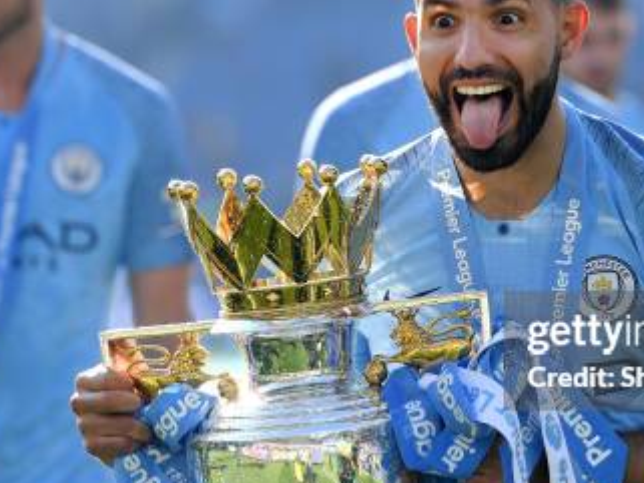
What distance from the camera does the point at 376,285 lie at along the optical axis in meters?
6.18

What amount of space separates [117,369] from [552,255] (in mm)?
620

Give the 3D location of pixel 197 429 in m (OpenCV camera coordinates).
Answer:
(-0.15, 0.23, 5.56)

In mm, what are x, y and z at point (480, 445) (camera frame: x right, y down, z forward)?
(190, 245, 5472)

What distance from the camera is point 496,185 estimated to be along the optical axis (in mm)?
5997

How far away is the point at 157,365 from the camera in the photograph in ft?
19.5

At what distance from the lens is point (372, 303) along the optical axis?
5754 mm

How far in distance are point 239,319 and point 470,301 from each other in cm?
31

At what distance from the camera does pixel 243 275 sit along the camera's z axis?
18.3 feet

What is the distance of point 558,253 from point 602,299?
0.08 metres

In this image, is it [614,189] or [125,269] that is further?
[125,269]

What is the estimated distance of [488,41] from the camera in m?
5.66

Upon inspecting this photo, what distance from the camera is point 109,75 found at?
976 cm

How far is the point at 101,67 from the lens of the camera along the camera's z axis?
385 inches

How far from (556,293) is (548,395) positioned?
0.20 m

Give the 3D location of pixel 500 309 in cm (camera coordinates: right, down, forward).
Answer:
(23, 9, 590)

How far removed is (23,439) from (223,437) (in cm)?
395

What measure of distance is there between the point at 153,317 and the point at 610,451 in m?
4.09

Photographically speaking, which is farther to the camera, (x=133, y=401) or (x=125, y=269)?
(x=125, y=269)

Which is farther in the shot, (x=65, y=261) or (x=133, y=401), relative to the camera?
(x=65, y=261)

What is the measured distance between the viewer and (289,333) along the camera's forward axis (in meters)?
5.54
